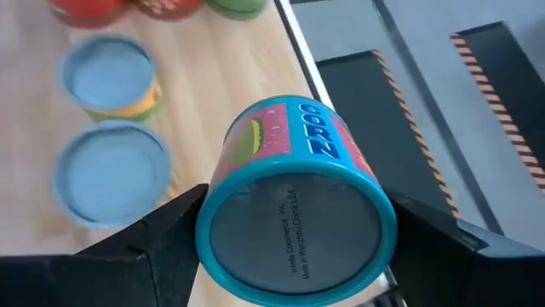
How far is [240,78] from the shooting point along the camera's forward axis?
0.261m

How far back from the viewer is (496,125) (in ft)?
4.791

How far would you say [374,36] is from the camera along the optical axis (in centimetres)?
145.6

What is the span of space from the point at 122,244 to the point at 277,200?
0.044 metres

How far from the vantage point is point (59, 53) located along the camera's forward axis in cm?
27.4

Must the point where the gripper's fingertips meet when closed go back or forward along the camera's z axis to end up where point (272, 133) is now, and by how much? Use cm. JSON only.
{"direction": "back", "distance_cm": 1.7}

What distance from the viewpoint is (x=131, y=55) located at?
20.8 cm

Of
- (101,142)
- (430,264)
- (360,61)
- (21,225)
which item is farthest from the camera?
(360,61)

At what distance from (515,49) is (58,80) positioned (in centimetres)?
225.1

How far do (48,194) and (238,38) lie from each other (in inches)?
8.72

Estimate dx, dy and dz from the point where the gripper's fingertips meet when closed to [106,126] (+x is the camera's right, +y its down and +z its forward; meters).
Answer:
(-0.110, -0.034, 0.058)

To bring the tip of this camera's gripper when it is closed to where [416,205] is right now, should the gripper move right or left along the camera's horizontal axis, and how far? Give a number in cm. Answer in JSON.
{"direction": "right", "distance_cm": 3.4}

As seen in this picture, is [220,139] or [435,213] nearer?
[435,213]

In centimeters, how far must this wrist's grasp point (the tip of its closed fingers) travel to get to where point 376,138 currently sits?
126.4

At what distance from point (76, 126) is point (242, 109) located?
0.158 metres

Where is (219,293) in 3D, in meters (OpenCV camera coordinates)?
(-0.038, 0.106, 0.207)

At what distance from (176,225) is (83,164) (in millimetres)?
121

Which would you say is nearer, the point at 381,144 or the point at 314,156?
the point at 314,156

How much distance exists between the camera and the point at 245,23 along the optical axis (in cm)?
27.9

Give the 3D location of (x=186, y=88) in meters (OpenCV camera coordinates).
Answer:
(-0.075, -0.057, 0.246)

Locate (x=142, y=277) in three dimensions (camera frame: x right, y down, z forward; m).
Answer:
(-0.027, 0.027, 0.059)

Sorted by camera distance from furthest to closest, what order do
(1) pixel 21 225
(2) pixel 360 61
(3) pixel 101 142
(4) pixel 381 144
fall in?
(2) pixel 360 61 > (4) pixel 381 144 > (1) pixel 21 225 > (3) pixel 101 142

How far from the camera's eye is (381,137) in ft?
4.203

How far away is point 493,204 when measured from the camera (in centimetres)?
133.5

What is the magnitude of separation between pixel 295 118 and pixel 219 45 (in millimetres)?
196

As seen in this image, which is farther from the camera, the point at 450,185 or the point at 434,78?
the point at 434,78

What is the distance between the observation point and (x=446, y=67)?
1.499 meters
